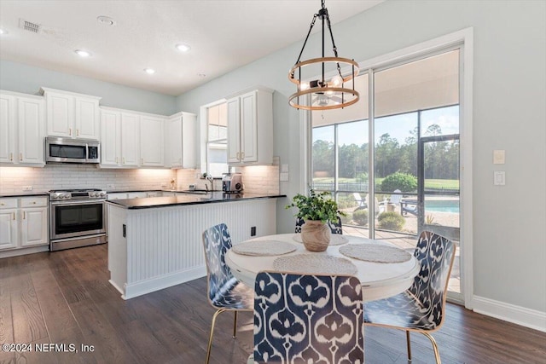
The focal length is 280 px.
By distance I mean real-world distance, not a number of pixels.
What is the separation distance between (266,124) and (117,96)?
343 cm

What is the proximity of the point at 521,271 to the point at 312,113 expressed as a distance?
2.64 meters

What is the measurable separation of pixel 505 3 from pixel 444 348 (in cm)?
267

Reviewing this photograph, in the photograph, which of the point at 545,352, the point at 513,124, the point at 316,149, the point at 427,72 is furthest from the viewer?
the point at 316,149

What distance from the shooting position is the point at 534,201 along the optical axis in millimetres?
2154

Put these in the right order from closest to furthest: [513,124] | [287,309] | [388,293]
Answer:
[287,309] < [388,293] < [513,124]

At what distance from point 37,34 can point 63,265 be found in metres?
2.99

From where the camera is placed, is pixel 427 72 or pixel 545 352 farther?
pixel 427 72

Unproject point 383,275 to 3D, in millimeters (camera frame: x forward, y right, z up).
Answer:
(1320, 517, -440)

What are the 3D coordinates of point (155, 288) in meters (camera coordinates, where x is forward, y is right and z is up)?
(2.96, -1.23, -1.12)

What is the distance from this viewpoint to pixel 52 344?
6.48ft

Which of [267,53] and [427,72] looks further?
[267,53]

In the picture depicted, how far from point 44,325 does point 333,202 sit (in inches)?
96.1

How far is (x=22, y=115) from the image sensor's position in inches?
169

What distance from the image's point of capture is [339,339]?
1001 mm

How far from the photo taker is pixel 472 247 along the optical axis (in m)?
2.45

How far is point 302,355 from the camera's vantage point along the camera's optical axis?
1030mm

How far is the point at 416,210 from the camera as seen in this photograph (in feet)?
9.42

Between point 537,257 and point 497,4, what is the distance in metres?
2.03

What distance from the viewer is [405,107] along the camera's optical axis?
116 inches

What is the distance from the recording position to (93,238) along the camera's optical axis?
15.7ft

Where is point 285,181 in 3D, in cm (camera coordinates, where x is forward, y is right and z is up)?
(400, 18, 1)

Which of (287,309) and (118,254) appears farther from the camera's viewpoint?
(118,254)
